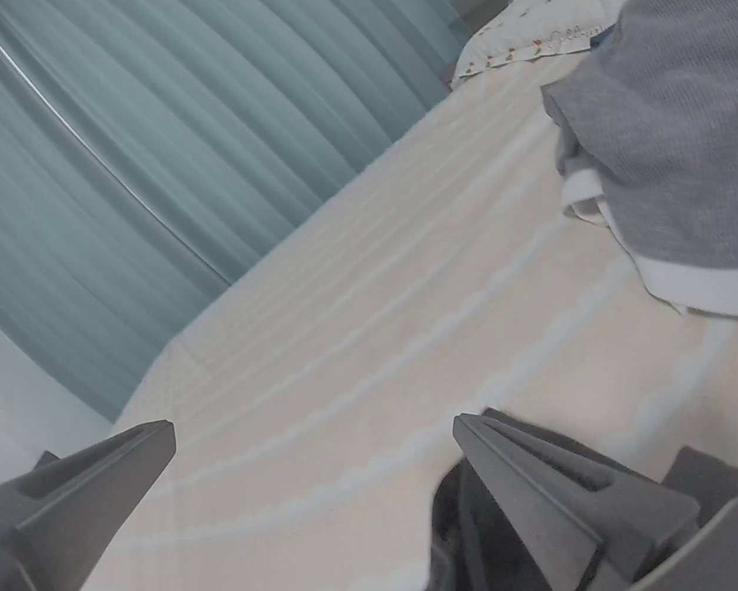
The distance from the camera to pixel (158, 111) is 94.4 cm.
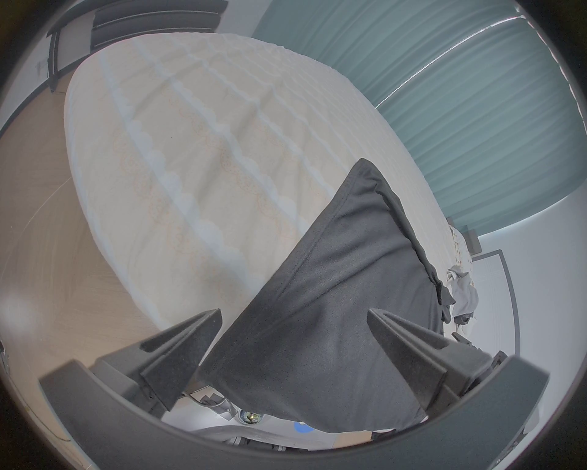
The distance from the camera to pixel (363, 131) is 40.5 cm.
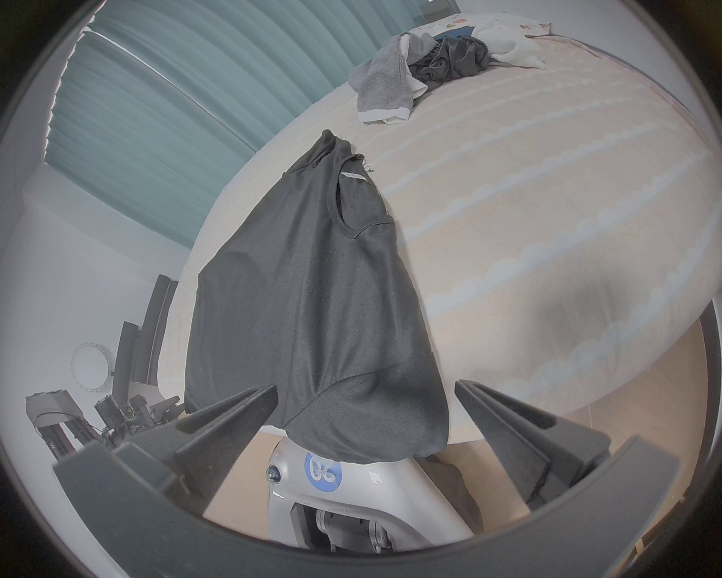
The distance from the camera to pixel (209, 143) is 109.7 cm.
